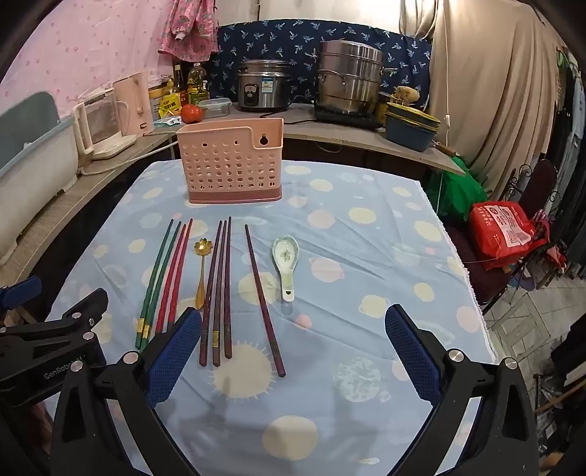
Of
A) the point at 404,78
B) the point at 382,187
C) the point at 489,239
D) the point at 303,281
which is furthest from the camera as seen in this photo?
the point at 404,78

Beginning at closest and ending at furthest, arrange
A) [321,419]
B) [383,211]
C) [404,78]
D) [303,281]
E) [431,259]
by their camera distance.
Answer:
[321,419]
[303,281]
[431,259]
[383,211]
[404,78]

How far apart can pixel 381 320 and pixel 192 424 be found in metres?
0.244

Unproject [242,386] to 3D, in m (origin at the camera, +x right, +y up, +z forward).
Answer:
(-0.052, -0.140, 0.191)

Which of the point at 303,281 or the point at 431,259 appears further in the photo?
the point at 431,259

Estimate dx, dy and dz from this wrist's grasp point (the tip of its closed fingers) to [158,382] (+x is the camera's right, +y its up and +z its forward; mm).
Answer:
(-51, -13, -69)

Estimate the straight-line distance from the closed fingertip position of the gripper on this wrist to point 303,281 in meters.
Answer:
0.162

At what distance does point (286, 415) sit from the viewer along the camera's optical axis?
0.173 m

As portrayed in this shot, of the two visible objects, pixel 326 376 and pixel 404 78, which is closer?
pixel 326 376

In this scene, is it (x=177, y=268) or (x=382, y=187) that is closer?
(x=177, y=268)

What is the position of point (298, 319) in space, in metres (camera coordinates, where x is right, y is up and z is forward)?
(0.005, -0.084, 0.252)

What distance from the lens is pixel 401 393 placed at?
7.26 inches

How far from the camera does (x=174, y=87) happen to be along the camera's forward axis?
2.408ft

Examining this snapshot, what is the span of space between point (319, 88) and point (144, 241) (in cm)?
85.6

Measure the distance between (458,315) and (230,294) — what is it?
0.321m

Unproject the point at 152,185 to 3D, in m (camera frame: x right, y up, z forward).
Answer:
(-0.348, 0.148, 0.462)

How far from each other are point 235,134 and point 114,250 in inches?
11.38

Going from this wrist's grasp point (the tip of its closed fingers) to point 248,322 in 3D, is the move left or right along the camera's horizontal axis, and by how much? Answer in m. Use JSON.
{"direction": "left", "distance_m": 0.053}

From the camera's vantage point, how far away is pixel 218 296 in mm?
265

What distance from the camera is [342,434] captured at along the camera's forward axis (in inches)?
6.22

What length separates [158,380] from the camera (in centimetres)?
6.0

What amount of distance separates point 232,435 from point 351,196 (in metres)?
0.448

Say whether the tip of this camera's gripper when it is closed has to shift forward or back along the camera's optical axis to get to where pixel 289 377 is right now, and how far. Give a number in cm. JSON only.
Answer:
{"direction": "forward", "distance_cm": 7.3}

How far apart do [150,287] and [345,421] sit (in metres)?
0.290

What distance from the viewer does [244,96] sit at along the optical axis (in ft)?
2.723

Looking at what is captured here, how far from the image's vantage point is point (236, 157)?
0.360 metres

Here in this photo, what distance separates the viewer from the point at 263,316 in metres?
0.251
